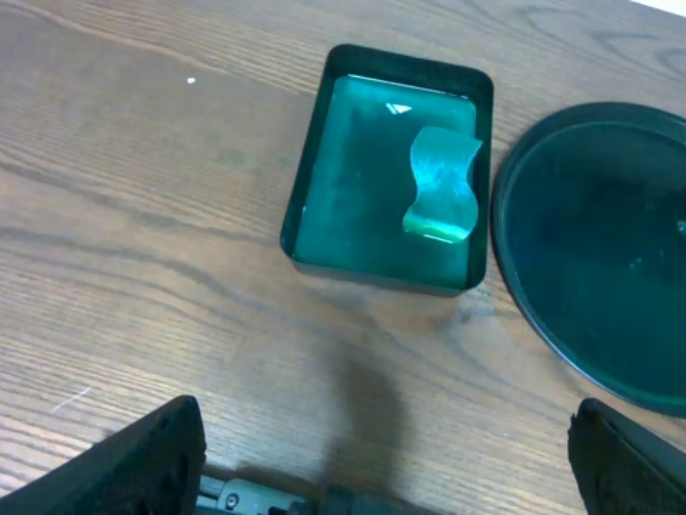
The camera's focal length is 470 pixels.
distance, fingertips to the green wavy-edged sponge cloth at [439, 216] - 36 cm
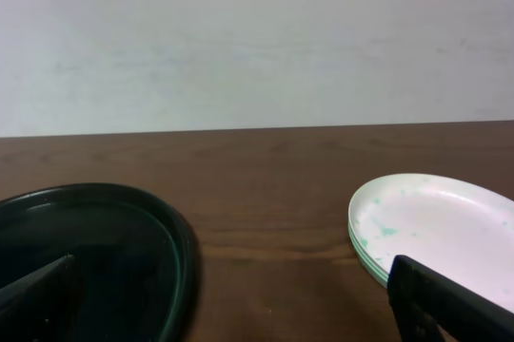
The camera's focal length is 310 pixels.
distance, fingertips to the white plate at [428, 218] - 32 cm
